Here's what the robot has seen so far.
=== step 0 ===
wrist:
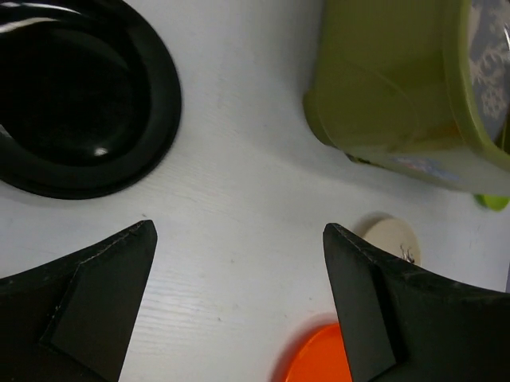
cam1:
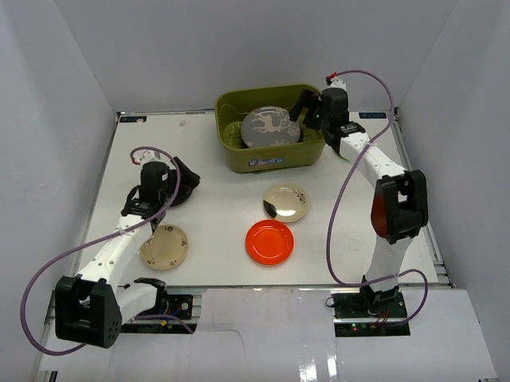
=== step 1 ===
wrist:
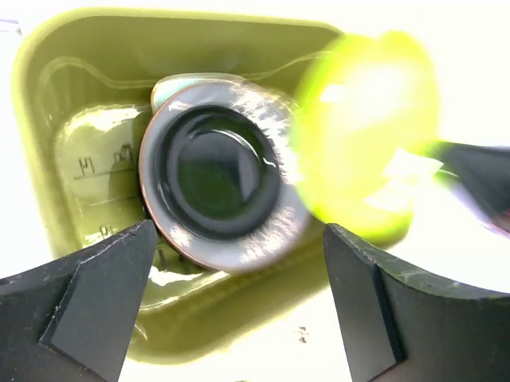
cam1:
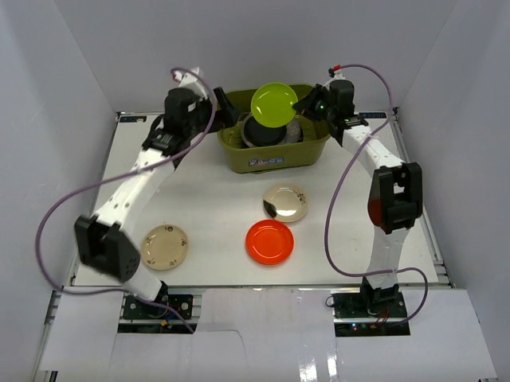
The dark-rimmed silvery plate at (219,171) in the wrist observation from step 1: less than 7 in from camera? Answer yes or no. No
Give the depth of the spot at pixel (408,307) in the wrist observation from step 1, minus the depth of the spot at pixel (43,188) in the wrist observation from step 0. -5.4 in
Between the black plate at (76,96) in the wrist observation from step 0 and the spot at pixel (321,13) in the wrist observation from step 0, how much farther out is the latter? Approximately 5.1 in
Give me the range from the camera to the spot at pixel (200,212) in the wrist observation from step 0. Approximately 11.1 in
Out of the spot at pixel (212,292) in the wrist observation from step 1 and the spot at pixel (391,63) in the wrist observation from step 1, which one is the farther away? The spot at pixel (212,292) in the wrist observation from step 1
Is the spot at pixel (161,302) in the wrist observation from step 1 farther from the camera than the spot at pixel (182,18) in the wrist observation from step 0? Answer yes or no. Yes
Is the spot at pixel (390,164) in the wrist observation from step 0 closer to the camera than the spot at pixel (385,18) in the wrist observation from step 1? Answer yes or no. Yes
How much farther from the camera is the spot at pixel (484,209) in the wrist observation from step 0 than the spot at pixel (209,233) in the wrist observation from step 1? 10.6 in
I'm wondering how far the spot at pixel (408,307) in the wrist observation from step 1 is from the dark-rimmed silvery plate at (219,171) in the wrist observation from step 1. Approximately 11.1 in
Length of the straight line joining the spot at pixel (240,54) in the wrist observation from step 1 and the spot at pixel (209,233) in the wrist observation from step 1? Approximately 8.1 in
